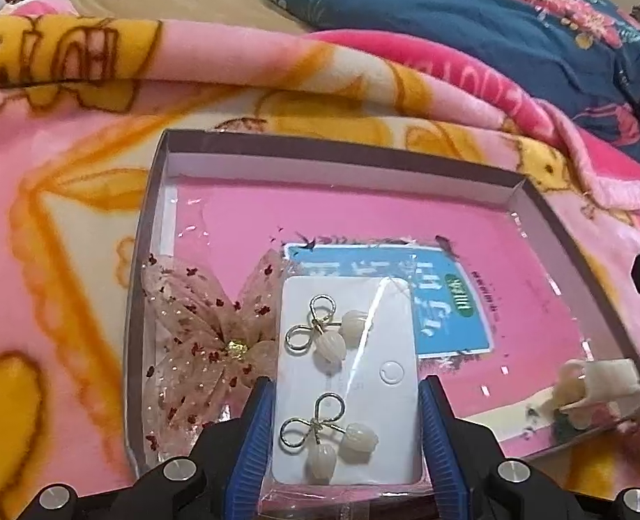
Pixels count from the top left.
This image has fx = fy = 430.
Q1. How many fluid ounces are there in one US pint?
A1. 16 US fluid ounces

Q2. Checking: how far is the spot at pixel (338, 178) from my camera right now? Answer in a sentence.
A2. The camera sees the spot at pixel (338, 178) at a depth of 31.6cm.

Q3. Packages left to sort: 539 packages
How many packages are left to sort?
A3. There are 539 packages left to sort.

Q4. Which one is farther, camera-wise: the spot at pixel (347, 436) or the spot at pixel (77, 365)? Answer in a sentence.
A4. Between the spot at pixel (347, 436) and the spot at pixel (77, 365), the more distant from the lens is the spot at pixel (77, 365).

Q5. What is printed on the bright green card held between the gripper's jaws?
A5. The card held between the jaws is white rather than bright green, and it carries metal loops with pale beads.

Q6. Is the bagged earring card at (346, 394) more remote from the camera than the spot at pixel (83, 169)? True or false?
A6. false

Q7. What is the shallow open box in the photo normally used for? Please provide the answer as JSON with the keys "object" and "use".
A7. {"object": "shallow open box", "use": "holding and storing small items"}

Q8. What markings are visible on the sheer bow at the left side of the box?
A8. The sheer bow is scattered with small dark red marks.

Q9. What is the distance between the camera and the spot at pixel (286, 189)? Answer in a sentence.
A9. From where the picture was taken, the spot at pixel (286, 189) is about 30.2cm away.

